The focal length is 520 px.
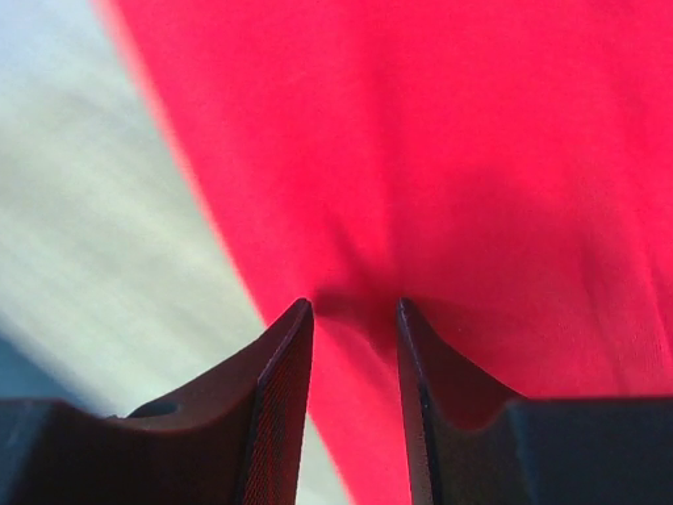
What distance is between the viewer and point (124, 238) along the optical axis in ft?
0.68

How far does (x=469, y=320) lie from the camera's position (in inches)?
5.53

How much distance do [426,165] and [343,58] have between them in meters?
0.03

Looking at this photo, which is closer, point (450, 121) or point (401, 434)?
point (450, 121)

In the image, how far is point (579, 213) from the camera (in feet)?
0.37

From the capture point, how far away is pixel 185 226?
186mm

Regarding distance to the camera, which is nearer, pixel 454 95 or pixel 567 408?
pixel 567 408

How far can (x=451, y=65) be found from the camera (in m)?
0.11

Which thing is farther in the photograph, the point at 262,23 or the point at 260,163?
the point at 260,163

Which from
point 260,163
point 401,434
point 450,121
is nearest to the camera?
point 450,121

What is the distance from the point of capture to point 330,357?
173 millimetres

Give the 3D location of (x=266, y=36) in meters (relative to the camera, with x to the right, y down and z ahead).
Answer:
(-0.018, -0.055, 0.132)

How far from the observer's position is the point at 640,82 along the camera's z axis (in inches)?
3.63

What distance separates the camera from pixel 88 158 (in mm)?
195

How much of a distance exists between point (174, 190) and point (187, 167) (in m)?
0.01

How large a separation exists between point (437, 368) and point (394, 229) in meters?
0.05

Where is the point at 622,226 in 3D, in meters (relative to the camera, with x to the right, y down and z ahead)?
(0.063, -0.006, 0.108)

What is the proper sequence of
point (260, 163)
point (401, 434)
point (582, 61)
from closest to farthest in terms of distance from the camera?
point (582, 61) < point (260, 163) < point (401, 434)

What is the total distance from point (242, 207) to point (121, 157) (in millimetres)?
55

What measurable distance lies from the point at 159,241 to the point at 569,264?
0.473ft

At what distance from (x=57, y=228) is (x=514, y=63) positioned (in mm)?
203

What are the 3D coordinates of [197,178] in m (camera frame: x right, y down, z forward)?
(-0.044, -0.024, 0.169)

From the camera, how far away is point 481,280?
0.13 meters
